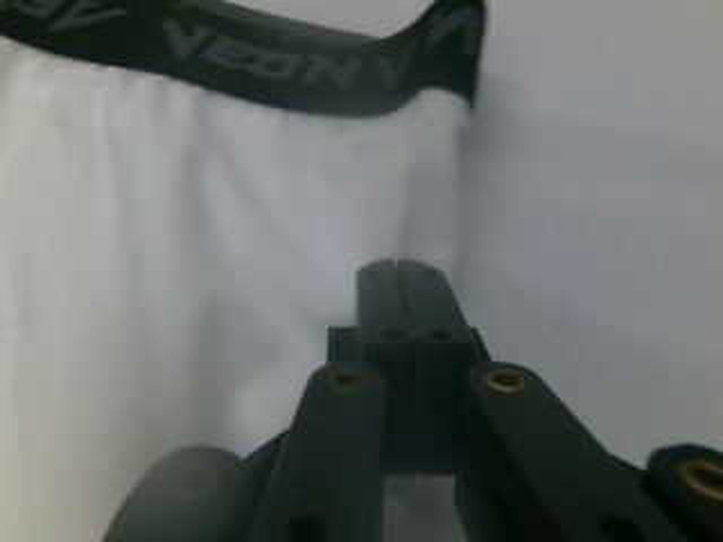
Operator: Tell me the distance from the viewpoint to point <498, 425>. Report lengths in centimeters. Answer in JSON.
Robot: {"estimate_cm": 6.0}
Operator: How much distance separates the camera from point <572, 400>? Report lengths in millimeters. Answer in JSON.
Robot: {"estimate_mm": 106}
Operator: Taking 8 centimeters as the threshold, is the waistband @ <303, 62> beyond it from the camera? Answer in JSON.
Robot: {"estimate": true}
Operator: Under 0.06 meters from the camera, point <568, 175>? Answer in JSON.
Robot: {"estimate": false}
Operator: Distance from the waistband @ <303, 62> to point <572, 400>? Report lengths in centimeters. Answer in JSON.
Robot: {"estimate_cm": 11.5}
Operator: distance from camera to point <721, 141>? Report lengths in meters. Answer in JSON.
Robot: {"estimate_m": 0.136}
